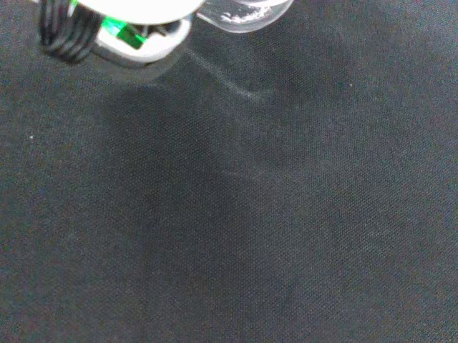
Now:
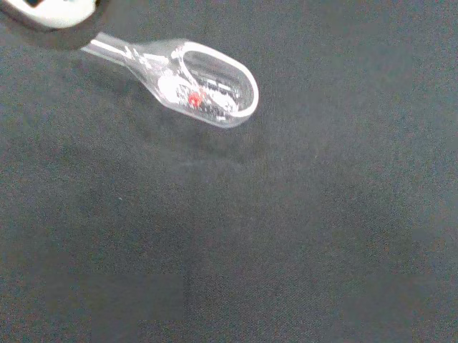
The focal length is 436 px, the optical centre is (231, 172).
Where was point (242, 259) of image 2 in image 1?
[233, 241]
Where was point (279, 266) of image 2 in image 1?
[289, 254]
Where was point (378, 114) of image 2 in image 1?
[434, 27]
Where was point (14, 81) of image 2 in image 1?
out of view
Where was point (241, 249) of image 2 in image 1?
[231, 225]
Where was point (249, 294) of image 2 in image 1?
[242, 299]
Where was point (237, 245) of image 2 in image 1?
[224, 219]
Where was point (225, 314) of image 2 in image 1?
[202, 332]
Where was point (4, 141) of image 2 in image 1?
out of view
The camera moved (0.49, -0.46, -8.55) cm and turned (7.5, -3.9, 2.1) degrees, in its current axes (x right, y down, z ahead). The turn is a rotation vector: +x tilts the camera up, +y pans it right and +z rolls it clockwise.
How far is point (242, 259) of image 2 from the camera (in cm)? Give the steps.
Same point in image 1: (233, 241)
Lens distortion: small
Corrected for the turn = (233, 241) rotated by (-7.5, 3.9, -2.1) degrees = (267, 301)
Shift in y = 301 − 259 = 42 px
Pixels from centre = 301 − 172 = 129 px
Depth = (focal length × move down − pixels from centre × move ahead) / shift = (436 × (-0.46) − 129 × (-8.55)) / 42 = (-200.56 − (-1102.95)) / 42 = 902.39 / 42 = 21.5 cm
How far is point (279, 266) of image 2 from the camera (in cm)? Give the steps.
Same point in image 1: (289, 254)
Lens distortion: small
Corrected for the turn = (289, 254) rotated by (-7.5, 3.9, -2.1) degrees = (326, 313)
Shift in x = 326 − 279 = 47 px
Pixels from centre = 326 − 231 = 95 px
Depth = (focal length × move right − pixels from centre × move ahead) / shift = (436 × 0.49 − 95 × (-8.55)) / 47 = (213.64 − (-812.25)) / 47 = 1025.89 / 47 = 21.8 cm
